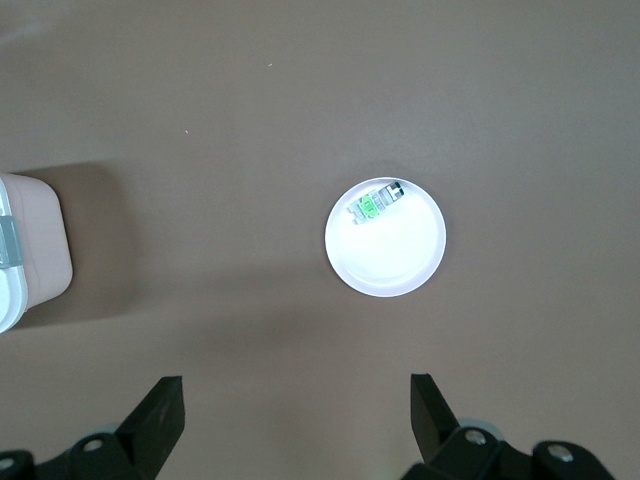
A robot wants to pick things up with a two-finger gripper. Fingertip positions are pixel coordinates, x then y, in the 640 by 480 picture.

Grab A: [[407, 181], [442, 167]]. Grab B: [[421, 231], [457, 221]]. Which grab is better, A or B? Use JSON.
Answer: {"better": "B", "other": "finger_hits_object"}

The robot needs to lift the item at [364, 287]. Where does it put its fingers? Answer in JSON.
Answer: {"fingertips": [[341, 286], [355, 270]]}

